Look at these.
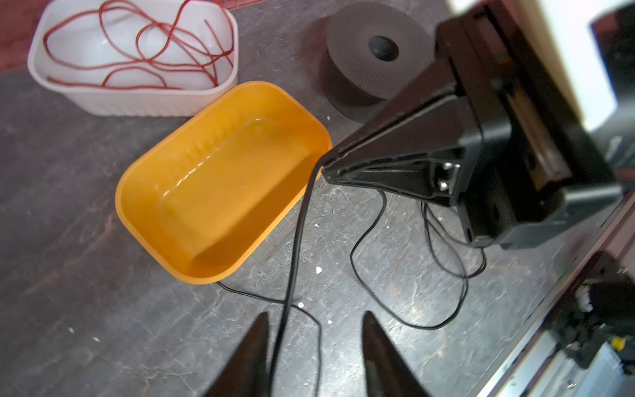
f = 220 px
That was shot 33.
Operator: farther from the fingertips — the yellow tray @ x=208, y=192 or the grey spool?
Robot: the grey spool
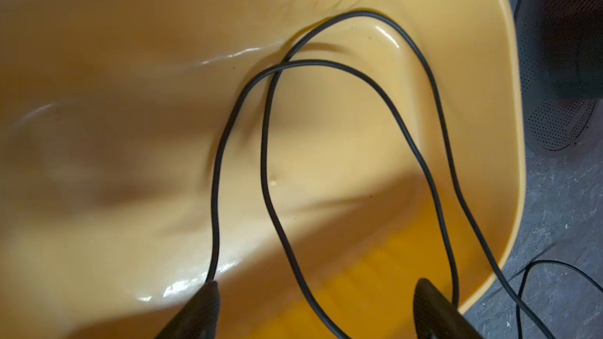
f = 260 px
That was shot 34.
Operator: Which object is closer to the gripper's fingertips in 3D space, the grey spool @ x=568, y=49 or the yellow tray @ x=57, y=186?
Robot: the yellow tray
